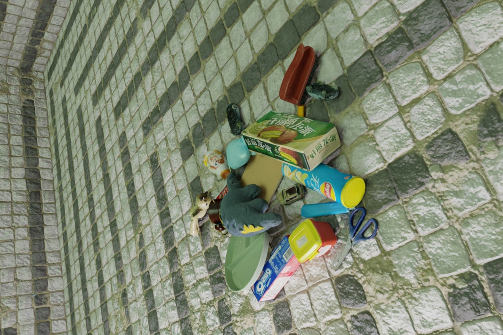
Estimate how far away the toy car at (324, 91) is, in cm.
103.4
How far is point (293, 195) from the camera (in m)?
1.09
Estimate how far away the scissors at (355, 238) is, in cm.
95.8
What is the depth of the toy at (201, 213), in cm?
142.3
